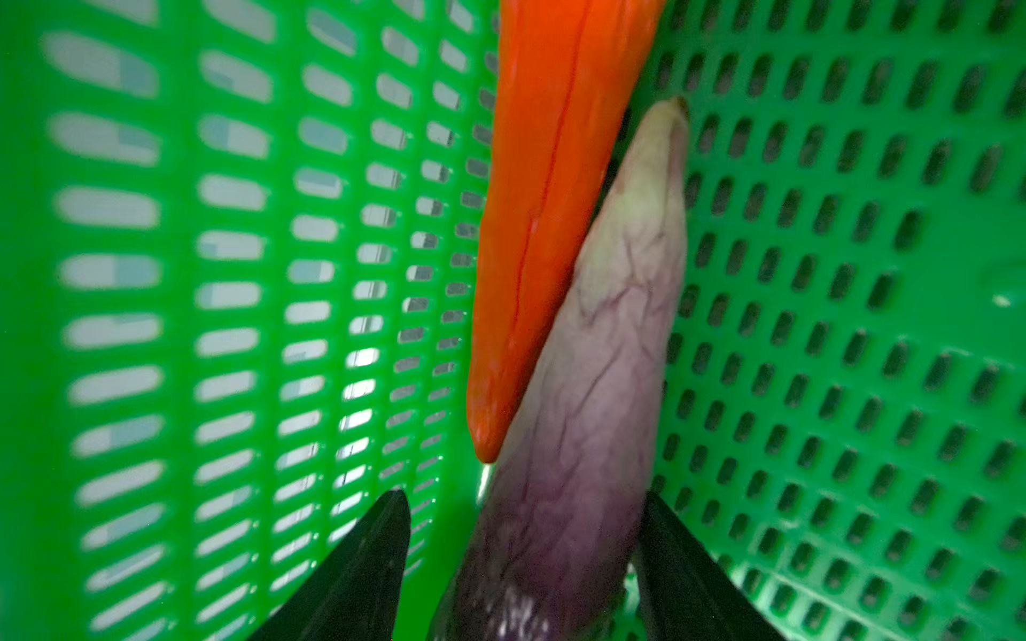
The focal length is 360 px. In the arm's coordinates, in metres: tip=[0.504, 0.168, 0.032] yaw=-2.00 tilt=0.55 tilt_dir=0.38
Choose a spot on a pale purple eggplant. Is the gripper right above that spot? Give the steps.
Pale purple eggplant: at (539, 577)
Spot straight below the gripper: (516, 516)
Error right in the image ≈ 0.014 m
Error up in the image ≈ 0.005 m (measured in the arm's xy plane; from this camera angle, the point appears below the landing spot)
Image right, in the arm's axes = (cos(yaw), sin(yaw)) = (cos(-2.00), sin(-2.00)) = (-0.416, -0.909)
Image up, in the arm's axes = (-sin(yaw), cos(yaw)) = (0.909, -0.416)
Move = error right × image right + error up × image up = 0.014 × (-0.416, -0.909) + 0.005 × (0.909, -0.416) = (-0.001, -0.015) m
Goal = tip + move = (0.504, 0.168) + (-0.001, -0.015) = (0.503, 0.153) m
Distance to move = √((-0.001)² + (-0.015)²) = 0.015 m
Lined up (within 0.02 m)? 0.015 < 0.02, so yes
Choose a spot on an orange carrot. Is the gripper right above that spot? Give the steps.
Orange carrot: at (575, 47)
Spot straight below the gripper: (516, 516)
Error right in the image ≈ 0.017 m
Error up in the image ≈ 0.100 m
Image right, in the arm's axes = (cos(yaw), sin(yaw)) = (cos(-2.00), sin(-2.00)) = (-0.416, -0.909)
Image up, in the arm's axes = (-sin(yaw), cos(yaw)) = (0.909, -0.416)
Move = error right × image right + error up × image up = 0.017 × (-0.416, -0.909) + 0.100 × (0.909, -0.416) = (0.084, -0.057) m
Goal = tip + move = (0.504, 0.168) + (0.084, -0.057) = (0.588, 0.111) m
Distance to move = √(0.084² + (-0.057)²) = 0.102 m
Lined up (within 0.02 m)? 0.102 ≥ 0.02, so no
